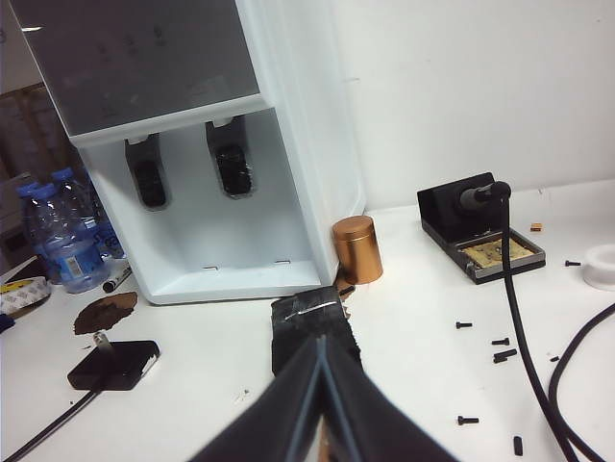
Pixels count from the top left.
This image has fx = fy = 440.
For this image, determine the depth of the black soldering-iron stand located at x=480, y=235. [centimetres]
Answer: 48.6 centimetres
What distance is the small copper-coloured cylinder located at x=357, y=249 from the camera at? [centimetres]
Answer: 46.1 centimetres
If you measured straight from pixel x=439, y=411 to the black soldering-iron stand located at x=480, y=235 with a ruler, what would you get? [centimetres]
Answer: 24.1 centimetres
